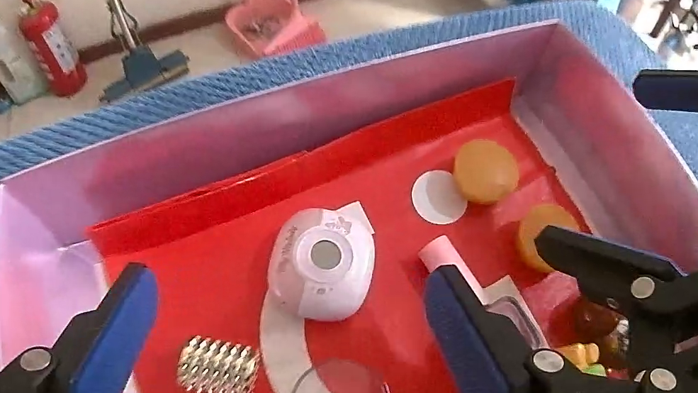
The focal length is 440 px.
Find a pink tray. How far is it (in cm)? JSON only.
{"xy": [609, 153], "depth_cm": 21.1}
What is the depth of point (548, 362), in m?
0.067
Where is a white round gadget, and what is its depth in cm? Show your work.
Pixel: (322, 262)
Edges: (321, 208), (321, 320)
Apparent size = 320 − 208 = 112 px
Actual size ≈ 5.1 cm
Distance = focal length × actual size ÷ apparent size = 440 × 5.1 ÷ 112 = 20.0 cm
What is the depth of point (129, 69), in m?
1.169
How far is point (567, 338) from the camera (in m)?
0.180
